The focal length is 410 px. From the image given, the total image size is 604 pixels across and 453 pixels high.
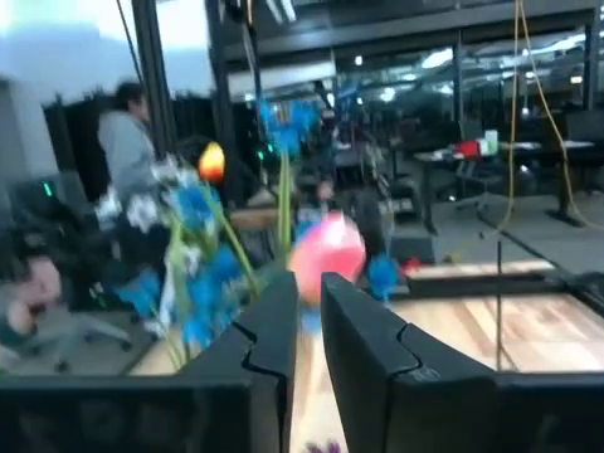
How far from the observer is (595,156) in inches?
164.48

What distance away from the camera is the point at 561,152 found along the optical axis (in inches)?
163.91

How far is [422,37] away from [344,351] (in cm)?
484.1

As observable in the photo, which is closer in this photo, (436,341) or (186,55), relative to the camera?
(436,341)

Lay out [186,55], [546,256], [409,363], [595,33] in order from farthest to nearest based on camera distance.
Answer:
1. [595,33]
2. [186,55]
3. [546,256]
4. [409,363]

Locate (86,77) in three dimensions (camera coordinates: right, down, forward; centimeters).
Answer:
(-211.7, -146.2, 384.1)

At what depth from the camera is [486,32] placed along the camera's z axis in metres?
4.27

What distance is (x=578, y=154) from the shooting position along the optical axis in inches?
163.81

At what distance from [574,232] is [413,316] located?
3641 mm

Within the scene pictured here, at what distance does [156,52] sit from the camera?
2.461ft

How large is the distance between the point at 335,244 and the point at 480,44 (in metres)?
4.88

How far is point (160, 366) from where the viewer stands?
2.053 ft

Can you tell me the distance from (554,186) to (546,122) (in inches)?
26.02

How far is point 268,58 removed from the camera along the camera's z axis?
4.36 meters

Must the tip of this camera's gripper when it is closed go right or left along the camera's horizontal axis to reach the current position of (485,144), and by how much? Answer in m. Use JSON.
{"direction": "right", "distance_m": 1.682}

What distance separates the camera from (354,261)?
0.20 metres

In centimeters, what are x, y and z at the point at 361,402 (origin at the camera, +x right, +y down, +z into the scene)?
(1.0, 3.1, 7.2)

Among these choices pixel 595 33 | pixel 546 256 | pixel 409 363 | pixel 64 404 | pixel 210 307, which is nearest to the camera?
pixel 64 404

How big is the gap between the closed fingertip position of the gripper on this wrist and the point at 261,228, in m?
1.72

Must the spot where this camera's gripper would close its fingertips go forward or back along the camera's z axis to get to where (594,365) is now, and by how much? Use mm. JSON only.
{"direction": "forward", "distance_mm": 360}

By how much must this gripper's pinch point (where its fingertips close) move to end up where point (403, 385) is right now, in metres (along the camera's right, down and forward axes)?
(0.009, 0.004, -0.054)

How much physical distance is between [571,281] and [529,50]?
4.43 m

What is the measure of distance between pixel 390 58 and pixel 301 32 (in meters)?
0.99

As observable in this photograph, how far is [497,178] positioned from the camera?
14.219ft

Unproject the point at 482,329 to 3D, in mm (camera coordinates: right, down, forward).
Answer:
(285, 162, 661)

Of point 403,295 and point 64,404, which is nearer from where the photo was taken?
point 64,404

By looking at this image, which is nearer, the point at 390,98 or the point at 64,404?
the point at 64,404
